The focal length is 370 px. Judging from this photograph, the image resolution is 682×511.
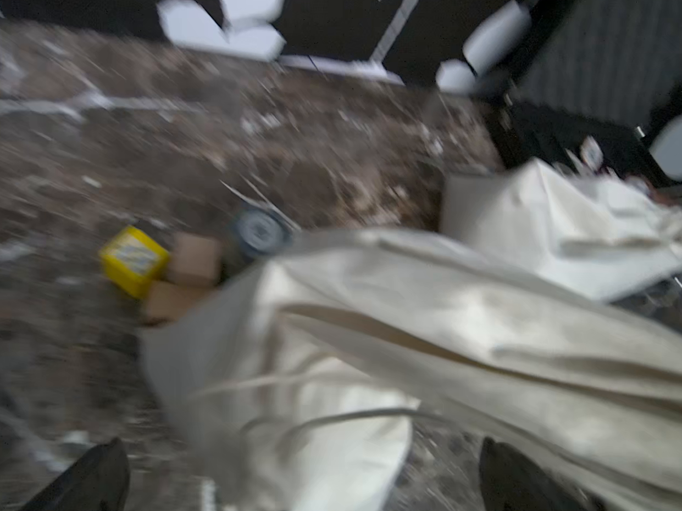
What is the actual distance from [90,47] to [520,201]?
412 mm

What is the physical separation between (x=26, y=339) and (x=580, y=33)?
0.64 m

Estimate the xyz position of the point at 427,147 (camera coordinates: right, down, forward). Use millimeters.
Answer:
(104, -126, 472)

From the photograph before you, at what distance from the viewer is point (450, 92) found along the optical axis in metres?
0.61

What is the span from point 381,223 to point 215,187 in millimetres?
166

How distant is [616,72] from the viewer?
55.9 cm

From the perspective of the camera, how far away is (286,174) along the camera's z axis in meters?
0.36

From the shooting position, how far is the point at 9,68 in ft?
0.93

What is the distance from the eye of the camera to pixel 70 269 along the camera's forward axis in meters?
0.24

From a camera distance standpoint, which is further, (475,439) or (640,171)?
(640,171)

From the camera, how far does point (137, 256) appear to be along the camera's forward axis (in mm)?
232

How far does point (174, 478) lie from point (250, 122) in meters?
0.30

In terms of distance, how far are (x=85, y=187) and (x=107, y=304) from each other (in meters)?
0.09

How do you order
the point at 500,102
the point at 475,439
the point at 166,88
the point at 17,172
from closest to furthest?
the point at 17,172
the point at 475,439
the point at 166,88
the point at 500,102

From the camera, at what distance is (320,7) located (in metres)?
0.43

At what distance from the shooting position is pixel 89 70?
31.6 cm

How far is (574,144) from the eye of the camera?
1.944ft

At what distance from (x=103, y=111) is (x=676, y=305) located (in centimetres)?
70.1

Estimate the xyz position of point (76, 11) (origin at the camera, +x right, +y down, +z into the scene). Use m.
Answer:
(-0.271, -0.234, 0.347)

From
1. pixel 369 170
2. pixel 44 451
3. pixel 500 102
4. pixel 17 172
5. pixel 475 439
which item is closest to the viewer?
pixel 44 451

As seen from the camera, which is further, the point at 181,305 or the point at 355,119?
the point at 355,119

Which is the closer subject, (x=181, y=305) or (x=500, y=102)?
(x=181, y=305)

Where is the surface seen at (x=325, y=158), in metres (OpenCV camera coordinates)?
(-0.018, -0.096, 0.390)
